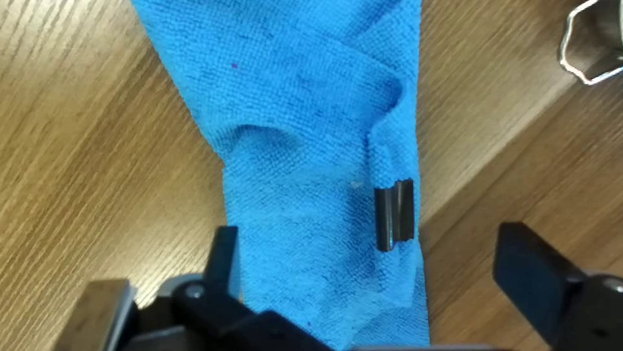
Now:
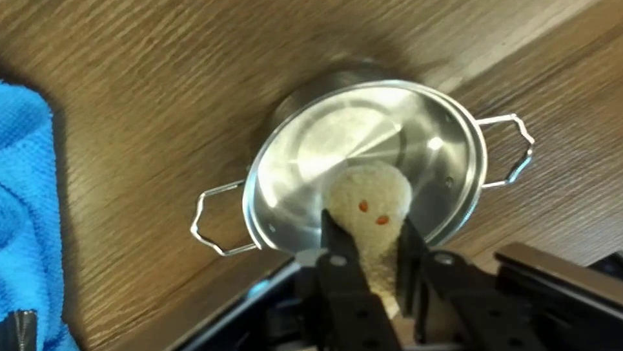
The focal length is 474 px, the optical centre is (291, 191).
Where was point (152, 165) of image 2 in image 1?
[490, 20]
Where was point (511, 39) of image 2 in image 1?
out of view
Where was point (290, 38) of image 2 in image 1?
out of view
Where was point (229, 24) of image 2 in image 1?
out of view
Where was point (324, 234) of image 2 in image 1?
moved
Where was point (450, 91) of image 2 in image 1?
out of view
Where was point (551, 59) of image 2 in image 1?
out of view
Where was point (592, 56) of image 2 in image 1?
out of view
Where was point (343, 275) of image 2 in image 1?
on the gripper
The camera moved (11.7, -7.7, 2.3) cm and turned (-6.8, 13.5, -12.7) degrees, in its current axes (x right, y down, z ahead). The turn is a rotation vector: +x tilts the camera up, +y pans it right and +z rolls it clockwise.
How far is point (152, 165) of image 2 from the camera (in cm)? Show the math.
Match in image 1: (490, 20)
Lens distortion: small
Without the rotation = (490, 20) rotated by (6.8, -13.5, 12.7) degrees = (412, 5)
Shift in x = 412 − 152 = 260 px
Pixels from centre = 412 − 291 = 121 px
Depth = (focal length × move right − pixels from centre × move ahead) ÷ shift = (474 × 11.7 − 121 × 2.3) ÷ 260 = (5545.8 − 278.3) ÷ 260 = 5267.5 ÷ 260 = 20.3 cm
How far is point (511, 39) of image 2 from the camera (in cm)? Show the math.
Match in image 1: out of view, so can't triangulate
Depth by eye ≈ 19.3 cm
